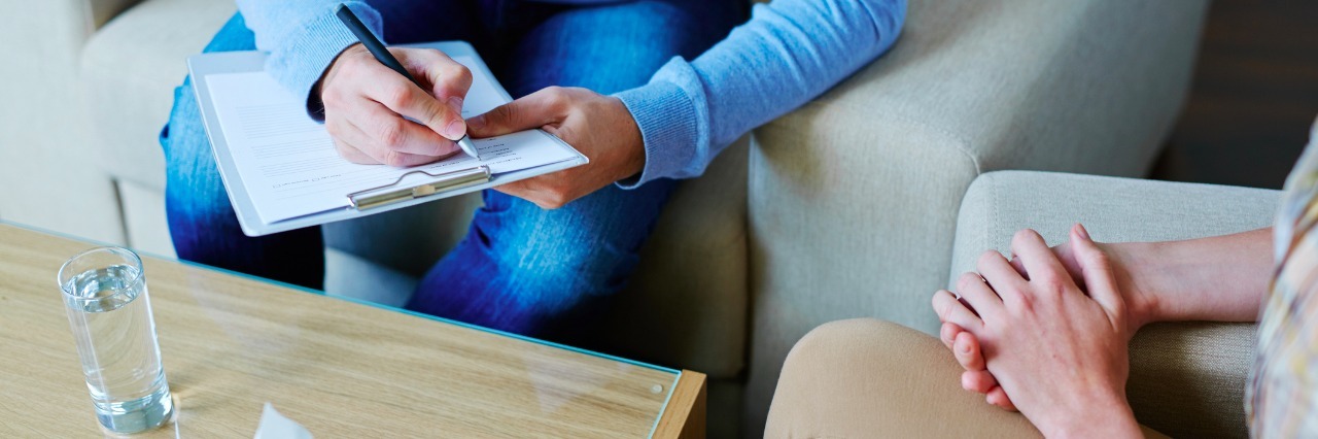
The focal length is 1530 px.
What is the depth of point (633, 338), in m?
1.450
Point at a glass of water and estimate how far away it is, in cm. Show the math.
Position in the image: (116, 338)
Endpoints: (94, 248), (140, 430)
Span in pixels = √((140 - 94)² + (430 - 248)²) = 188 px
Physical span ≈ 12.1 cm
Distance = focal length × physical span / span in pixels = 1530 × 12.1 / 188 = 98.5 cm
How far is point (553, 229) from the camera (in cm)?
125.4
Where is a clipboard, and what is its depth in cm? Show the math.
Position in the image: (366, 195)
Endpoints: (211, 140), (583, 164)
Span in pixels = √((583 - 211)² + (164 - 140)²) = 373 px
Physical span ≈ 24.5 cm
Distance = focal length × physical span / span in pixels = 1530 × 24.5 / 373 = 100.5 cm
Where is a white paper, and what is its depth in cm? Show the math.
Position in the image: (311, 155)
Endpoints: (227, 141), (575, 155)
Span in pixels = √((575 - 227)² + (155 - 141)²) = 348 px
Physical span ≈ 24.0 cm
Distance = focal length × physical span / span in pixels = 1530 × 24.0 / 348 = 105.5 cm
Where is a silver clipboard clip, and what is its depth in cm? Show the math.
Position in the image: (419, 189)
Endpoints: (348, 202), (489, 173)
Span in pixels = √((489 - 348)² + (202 - 173)²) = 144 px
Physical span ≈ 9.4 cm
Distance = focal length × physical span / span in pixels = 1530 × 9.4 / 144 = 99.9 cm
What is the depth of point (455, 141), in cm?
104.1
